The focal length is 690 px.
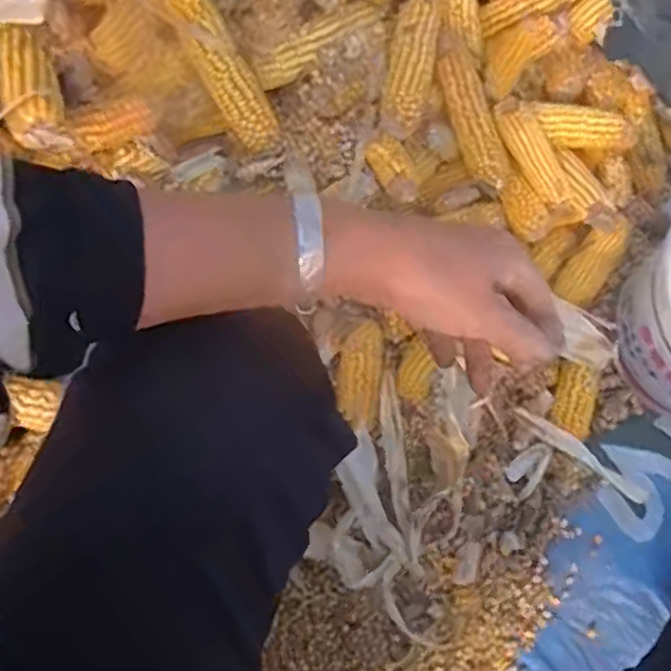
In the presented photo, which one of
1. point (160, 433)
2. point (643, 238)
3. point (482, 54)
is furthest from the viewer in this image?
point (643, 238)

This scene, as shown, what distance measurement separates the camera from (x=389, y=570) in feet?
2.489

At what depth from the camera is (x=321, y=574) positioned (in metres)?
0.804

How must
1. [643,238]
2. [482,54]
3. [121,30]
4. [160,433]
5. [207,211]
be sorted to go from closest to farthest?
[207,211], [160,433], [121,30], [482,54], [643,238]

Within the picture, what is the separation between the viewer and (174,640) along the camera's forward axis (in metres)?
0.437

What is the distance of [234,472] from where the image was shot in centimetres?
45.2

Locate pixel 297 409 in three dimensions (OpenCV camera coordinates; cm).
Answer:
(-2.4, 4.9, 45.7)

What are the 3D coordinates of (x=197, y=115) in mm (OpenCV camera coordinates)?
(-147, -238, 779)

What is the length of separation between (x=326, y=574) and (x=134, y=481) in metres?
0.432

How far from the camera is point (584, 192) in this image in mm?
834

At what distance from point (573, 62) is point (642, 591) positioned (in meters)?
0.678

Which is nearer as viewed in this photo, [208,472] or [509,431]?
[208,472]

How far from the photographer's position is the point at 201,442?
44.3 cm

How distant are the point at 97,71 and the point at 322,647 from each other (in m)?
0.656

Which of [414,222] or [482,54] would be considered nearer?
[414,222]

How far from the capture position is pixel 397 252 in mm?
328

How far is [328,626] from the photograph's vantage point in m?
0.797

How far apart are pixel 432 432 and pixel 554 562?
0.758 ft

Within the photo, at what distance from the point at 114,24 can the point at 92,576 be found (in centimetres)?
56.2

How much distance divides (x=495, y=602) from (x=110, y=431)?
22.01 inches

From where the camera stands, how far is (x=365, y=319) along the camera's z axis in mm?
843

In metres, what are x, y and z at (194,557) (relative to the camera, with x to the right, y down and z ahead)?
(-0.088, 0.141, 0.446)
